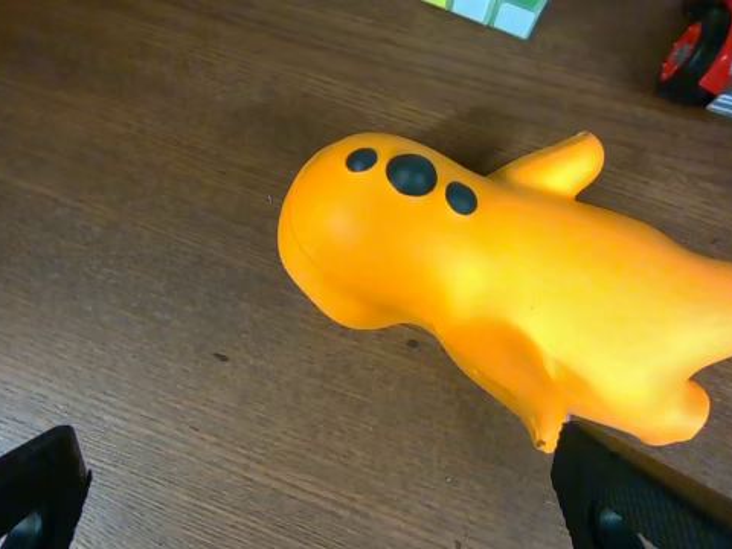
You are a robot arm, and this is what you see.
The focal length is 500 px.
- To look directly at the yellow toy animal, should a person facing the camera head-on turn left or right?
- left
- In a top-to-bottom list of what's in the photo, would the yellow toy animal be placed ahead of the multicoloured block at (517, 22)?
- no
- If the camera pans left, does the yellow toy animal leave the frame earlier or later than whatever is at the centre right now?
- earlier
